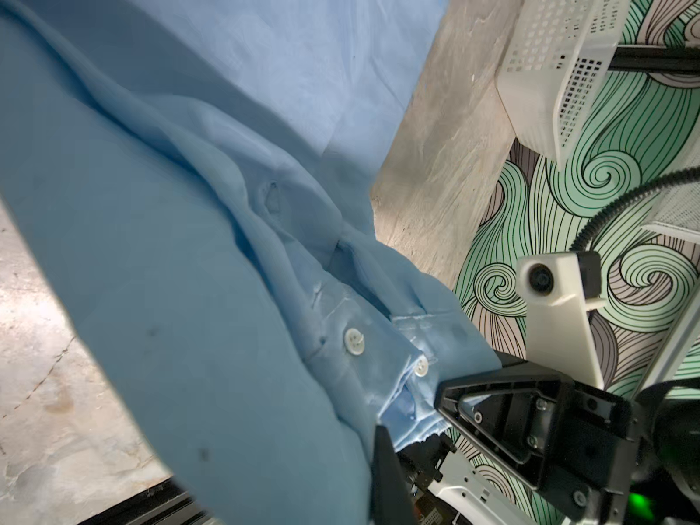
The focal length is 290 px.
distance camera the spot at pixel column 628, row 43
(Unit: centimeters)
58.4 centimeters
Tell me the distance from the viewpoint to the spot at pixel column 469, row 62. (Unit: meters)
0.378 meters
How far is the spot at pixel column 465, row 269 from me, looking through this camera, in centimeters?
77.0 centimeters
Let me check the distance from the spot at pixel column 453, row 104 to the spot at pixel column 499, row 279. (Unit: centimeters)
48.0 centimeters
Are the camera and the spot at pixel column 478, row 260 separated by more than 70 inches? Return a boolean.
false
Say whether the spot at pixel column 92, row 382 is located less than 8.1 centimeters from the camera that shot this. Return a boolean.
false
